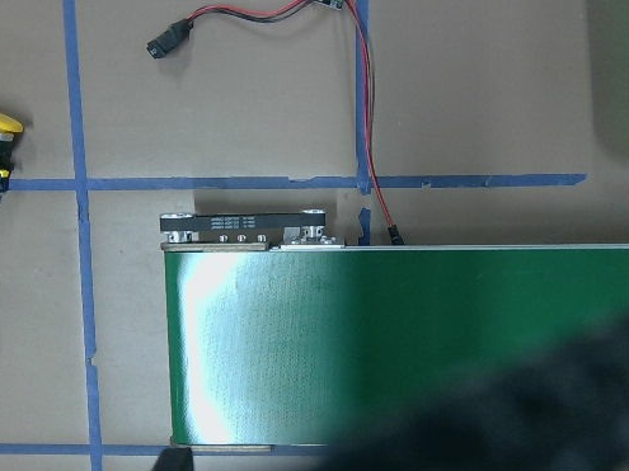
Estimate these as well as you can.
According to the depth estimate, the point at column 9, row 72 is 50.2 centimetres from the camera.
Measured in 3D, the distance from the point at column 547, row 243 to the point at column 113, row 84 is 38.8 centimetres.
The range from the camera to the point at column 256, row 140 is 49.6 centimetres.
